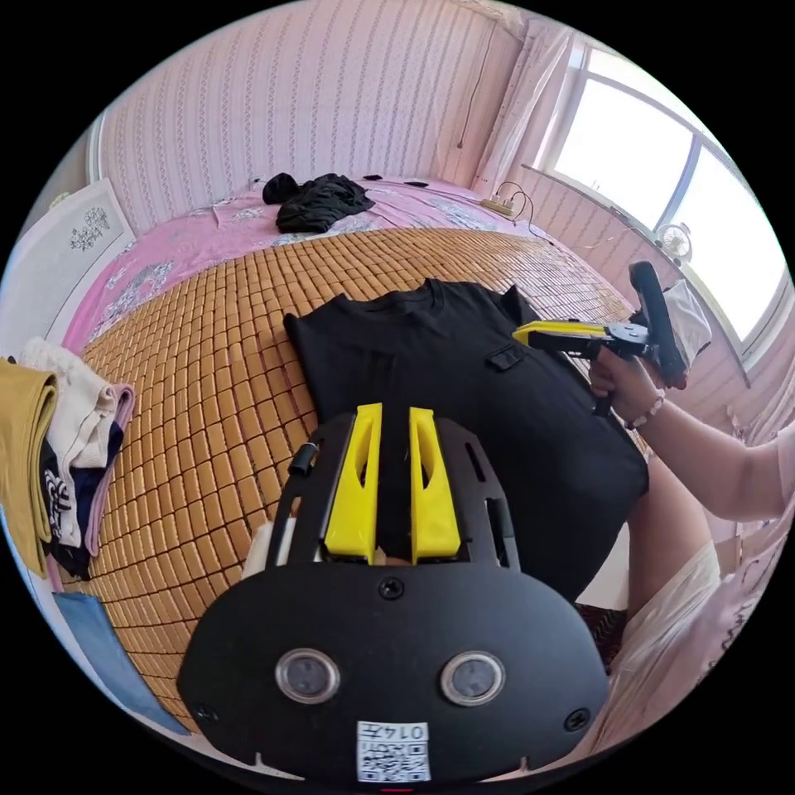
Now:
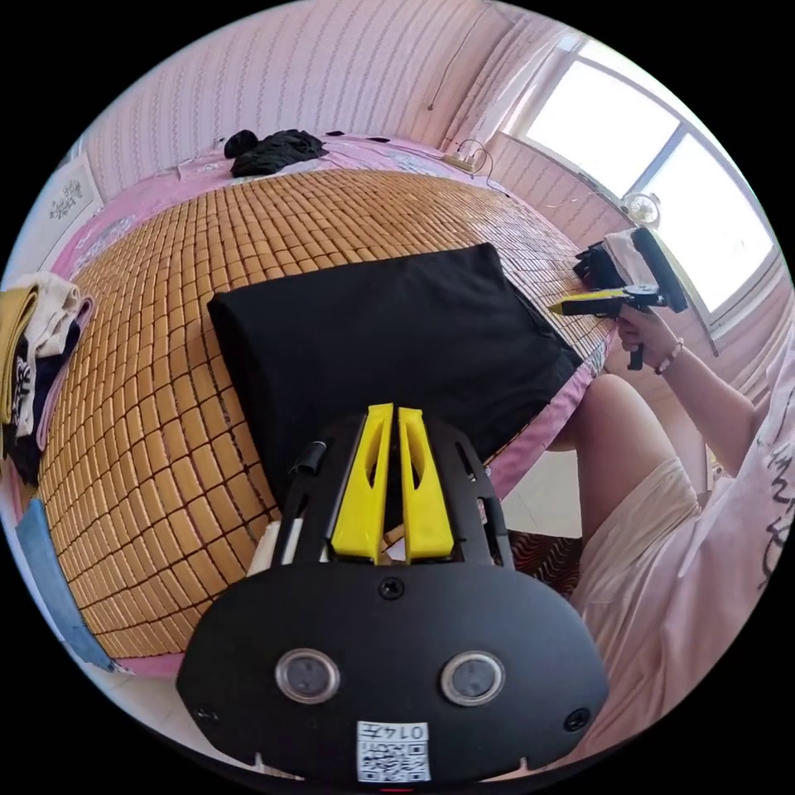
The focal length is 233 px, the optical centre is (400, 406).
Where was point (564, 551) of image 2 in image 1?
[611, 622]
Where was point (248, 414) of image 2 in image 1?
hidden
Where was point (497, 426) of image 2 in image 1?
[581, 550]
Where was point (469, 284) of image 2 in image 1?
[557, 395]
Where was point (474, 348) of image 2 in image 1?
[568, 477]
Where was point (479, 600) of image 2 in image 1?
on the gripper
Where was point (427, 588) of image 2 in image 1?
on the gripper
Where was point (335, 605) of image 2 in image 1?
on the gripper
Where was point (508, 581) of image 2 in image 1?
on the gripper
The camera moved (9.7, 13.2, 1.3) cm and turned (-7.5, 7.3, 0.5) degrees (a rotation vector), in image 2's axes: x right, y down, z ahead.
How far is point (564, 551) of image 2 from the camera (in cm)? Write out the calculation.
Same point in image 1: (611, 622)
Lens distortion: too large to triangulate
Depth by eye ≈ 28.5 cm
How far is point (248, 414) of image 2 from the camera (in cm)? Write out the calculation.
Same point in image 1: hidden, so can't triangulate
Depth by eye ≈ 18.3 cm
